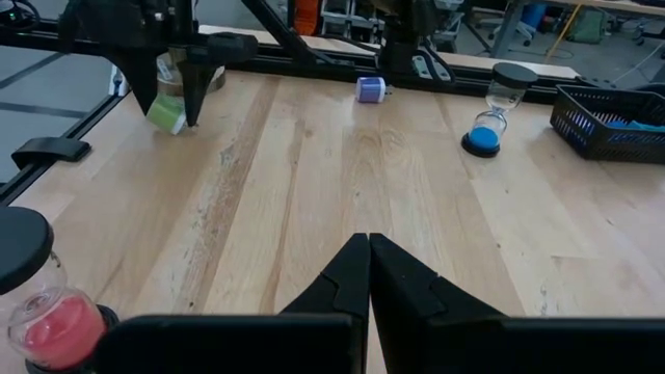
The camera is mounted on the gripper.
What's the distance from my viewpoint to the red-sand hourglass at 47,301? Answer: 0.159 m
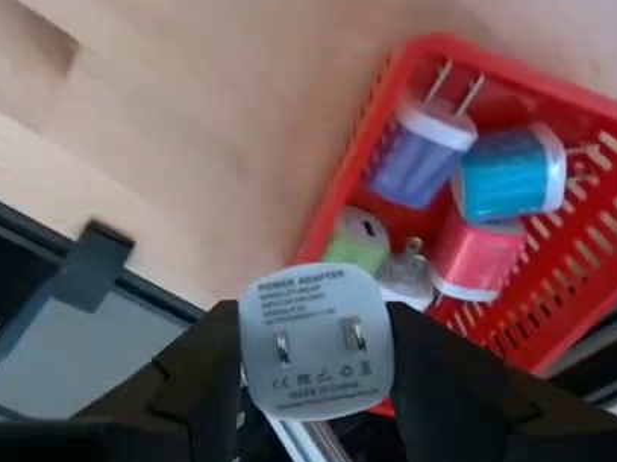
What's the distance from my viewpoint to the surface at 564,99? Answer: 0.143 m
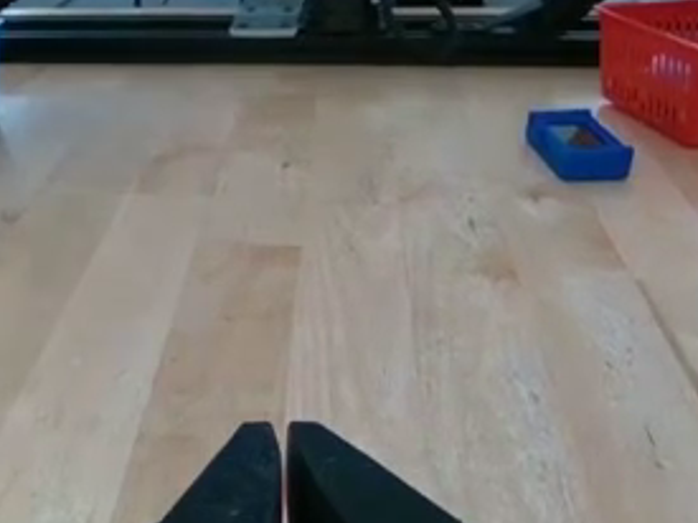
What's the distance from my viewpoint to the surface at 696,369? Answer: 0.315 m
